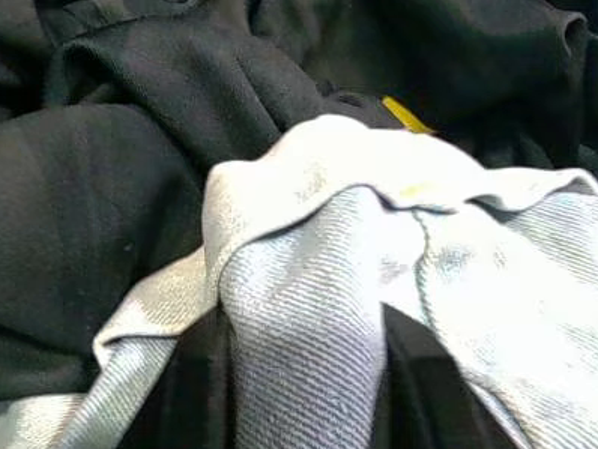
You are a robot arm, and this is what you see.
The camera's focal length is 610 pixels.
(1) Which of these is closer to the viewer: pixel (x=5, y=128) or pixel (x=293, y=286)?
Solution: Pretty sure it's pixel (x=293, y=286).
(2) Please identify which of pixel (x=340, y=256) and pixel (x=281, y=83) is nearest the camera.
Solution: It's pixel (x=340, y=256).
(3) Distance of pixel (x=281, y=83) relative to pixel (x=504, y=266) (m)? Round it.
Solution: roughly 0.07 metres
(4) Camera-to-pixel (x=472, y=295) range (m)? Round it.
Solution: I'd say 0.12 metres.
